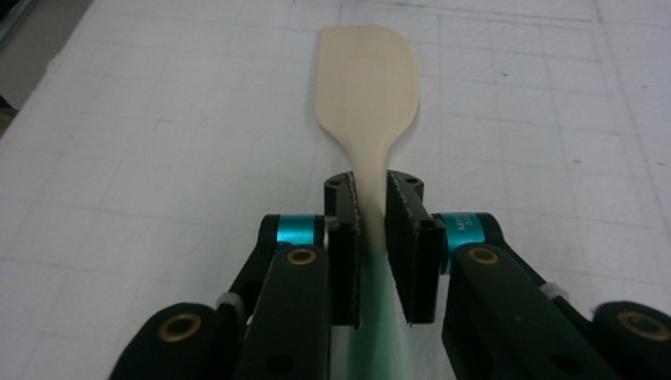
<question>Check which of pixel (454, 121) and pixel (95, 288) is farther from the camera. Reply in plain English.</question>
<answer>In terms of distance to the camera, between pixel (454, 121) and pixel (95, 288) the larger belongs to pixel (454, 121).</answer>
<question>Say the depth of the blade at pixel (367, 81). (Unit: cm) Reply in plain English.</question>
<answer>The distance from the camera to the blade at pixel (367, 81) is 14.0 cm.</answer>
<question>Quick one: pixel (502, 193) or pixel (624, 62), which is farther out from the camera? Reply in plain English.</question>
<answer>Measured from the camera, the farther of pixel (624, 62) and pixel (502, 193) is pixel (624, 62).</answer>
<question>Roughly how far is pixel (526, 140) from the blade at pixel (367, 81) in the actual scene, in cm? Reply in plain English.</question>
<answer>The estimated distance from the blade at pixel (367, 81) to pixel (526, 140) is 6.7 cm.</answer>
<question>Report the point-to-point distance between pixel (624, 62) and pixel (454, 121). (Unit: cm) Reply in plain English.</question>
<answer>Straight-line distance, pixel (624, 62) to pixel (454, 121): 8.8 cm.</answer>
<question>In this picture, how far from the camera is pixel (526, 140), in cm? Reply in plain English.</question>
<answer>Pixel (526, 140) has a depth from the camera of 13.6 cm.</answer>
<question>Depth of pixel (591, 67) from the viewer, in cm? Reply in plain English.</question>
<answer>Measured from the camera, pixel (591, 67) is 15.3 cm away.</answer>
